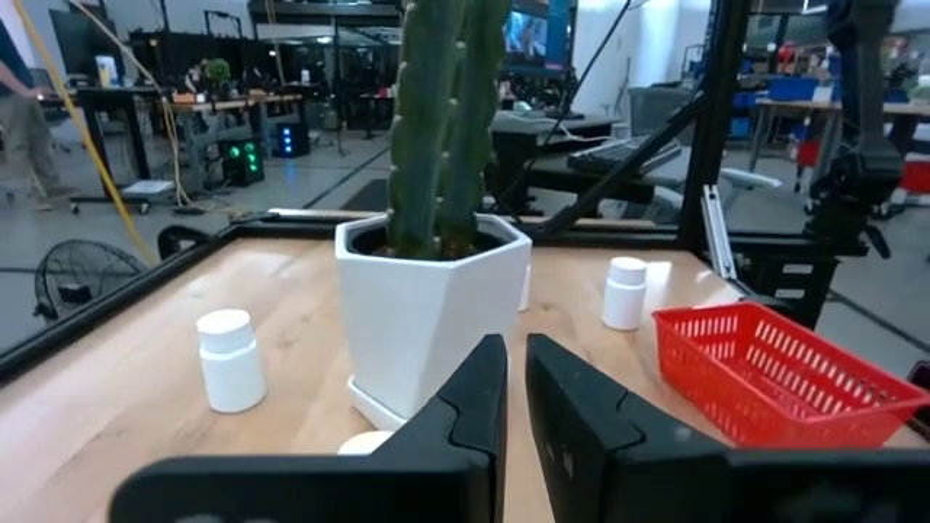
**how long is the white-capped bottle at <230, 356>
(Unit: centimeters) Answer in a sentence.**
Along its longest axis, the white-capped bottle at <230, 356> measures 7.9 centimeters.

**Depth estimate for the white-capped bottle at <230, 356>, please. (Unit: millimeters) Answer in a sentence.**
From the lens, the white-capped bottle at <230, 356> is about 343 millimeters away.

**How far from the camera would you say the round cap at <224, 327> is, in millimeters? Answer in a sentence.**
The estimated depth of the round cap at <224, 327> from the camera is 343 millimeters.

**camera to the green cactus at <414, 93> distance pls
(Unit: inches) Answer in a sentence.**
The green cactus at <414, 93> has a depth from the camera of 11.1 inches.

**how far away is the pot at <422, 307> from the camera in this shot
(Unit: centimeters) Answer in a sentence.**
Relative to the camera, the pot at <422, 307> sits at a depth of 28.7 centimeters.

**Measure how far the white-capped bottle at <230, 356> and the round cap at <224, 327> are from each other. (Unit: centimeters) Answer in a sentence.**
The round cap at <224, 327> lies at a distance from the white-capped bottle at <230, 356> of about 2.2 centimeters.

